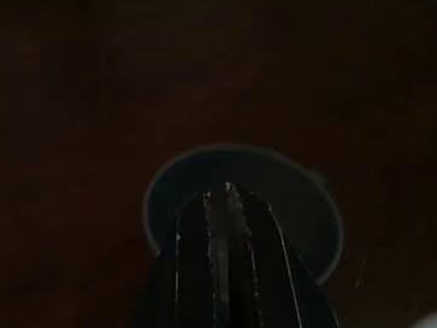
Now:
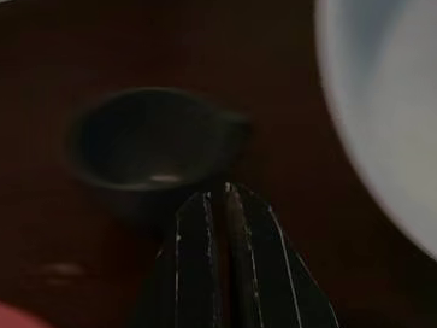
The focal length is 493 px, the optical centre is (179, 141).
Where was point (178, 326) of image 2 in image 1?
on the gripper
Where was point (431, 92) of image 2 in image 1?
out of view
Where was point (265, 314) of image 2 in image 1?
on the gripper
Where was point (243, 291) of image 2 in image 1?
on the gripper
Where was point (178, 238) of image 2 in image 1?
on the gripper
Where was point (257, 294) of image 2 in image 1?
on the gripper
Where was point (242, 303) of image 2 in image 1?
on the gripper
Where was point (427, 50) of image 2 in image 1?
out of view
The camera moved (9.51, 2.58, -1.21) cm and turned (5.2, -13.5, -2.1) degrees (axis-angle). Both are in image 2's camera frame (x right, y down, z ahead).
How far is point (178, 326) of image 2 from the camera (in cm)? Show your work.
In image 1: it moves with the camera, so can't triangulate
Depth by eye: about 6.8 cm
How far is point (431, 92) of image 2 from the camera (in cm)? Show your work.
In image 1: out of view, so can't triangulate
Depth by eye: about 14.4 cm
